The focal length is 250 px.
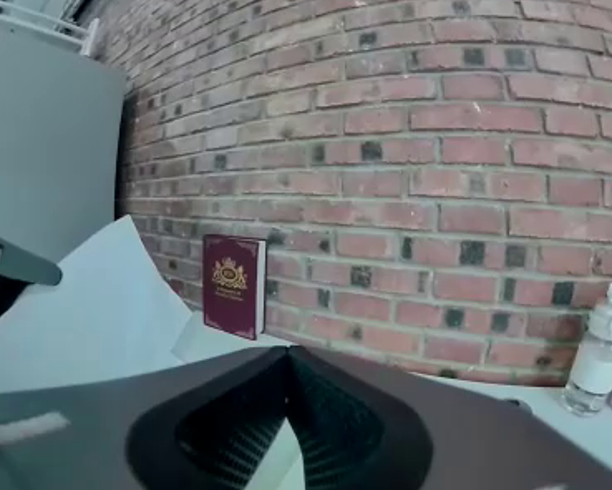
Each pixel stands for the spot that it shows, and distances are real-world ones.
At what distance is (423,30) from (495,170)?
0.289 meters

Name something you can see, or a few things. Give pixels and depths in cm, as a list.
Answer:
- raised sheet [85,299]: 20.7 cm

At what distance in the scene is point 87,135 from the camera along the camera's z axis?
55.4cm

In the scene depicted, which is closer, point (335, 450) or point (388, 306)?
point (335, 450)

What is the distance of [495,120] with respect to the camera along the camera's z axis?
1.107 ft

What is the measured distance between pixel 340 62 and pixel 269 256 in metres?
0.432

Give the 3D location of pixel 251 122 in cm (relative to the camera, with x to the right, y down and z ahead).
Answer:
(-12.3, -28.0, 52.2)

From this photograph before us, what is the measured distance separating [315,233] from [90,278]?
1.236 feet

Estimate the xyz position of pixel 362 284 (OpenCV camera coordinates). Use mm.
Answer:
(105, 75, 465)

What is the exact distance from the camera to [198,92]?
22.71 inches

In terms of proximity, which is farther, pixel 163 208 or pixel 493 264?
pixel 163 208

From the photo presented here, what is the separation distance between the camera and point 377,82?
40.5 cm

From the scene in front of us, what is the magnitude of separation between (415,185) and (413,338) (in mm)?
274

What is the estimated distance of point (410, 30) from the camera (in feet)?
1.188

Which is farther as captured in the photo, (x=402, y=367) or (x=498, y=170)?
(x=402, y=367)

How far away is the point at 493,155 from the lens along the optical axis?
34.9 centimetres

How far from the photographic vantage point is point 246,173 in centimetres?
54.3

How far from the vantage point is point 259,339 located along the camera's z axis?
1.731 feet
